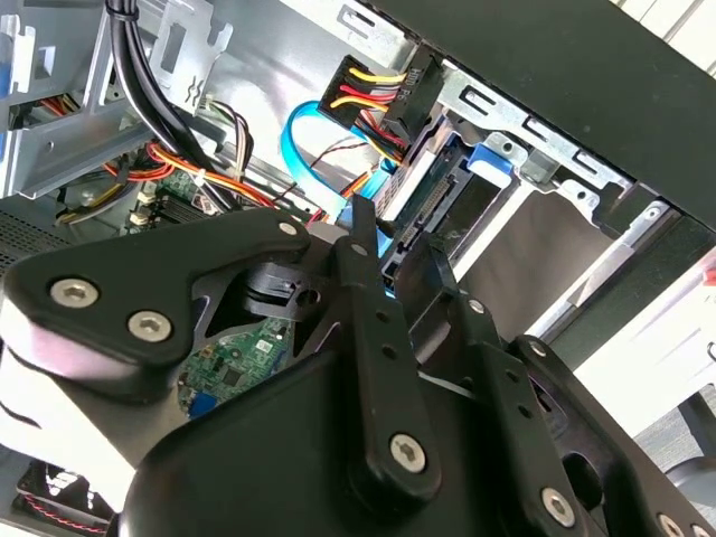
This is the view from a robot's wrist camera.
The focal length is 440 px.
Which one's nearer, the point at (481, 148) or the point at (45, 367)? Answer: The point at (45, 367)
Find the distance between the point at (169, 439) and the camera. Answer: 6.0 cm
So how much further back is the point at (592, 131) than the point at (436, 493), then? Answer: 8.2 cm
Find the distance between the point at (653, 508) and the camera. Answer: 8.1 cm
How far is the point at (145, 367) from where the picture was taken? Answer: 6.3 cm
